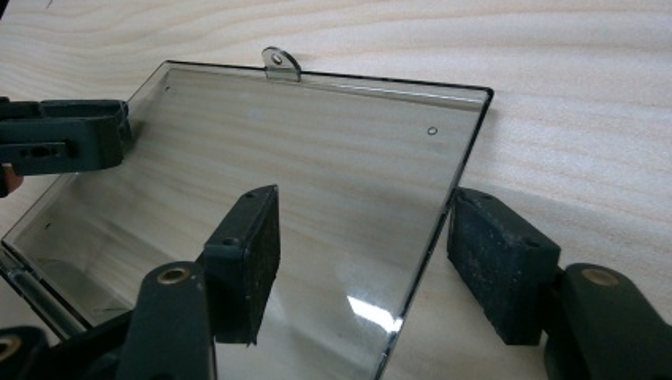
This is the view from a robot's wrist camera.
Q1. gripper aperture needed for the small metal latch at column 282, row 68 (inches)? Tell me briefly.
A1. 0.5 inches

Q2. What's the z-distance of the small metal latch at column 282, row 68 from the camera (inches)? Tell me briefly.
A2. Roughly 6.3 inches.

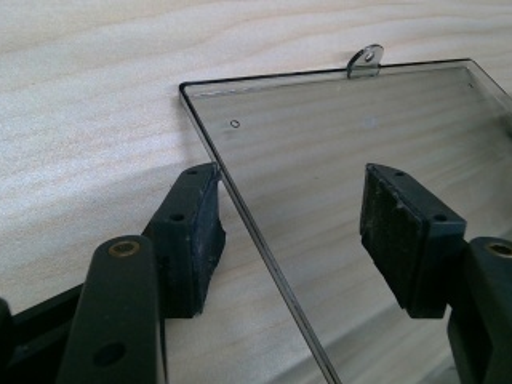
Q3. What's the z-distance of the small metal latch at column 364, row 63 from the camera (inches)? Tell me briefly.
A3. Roughly 6.2 inches.

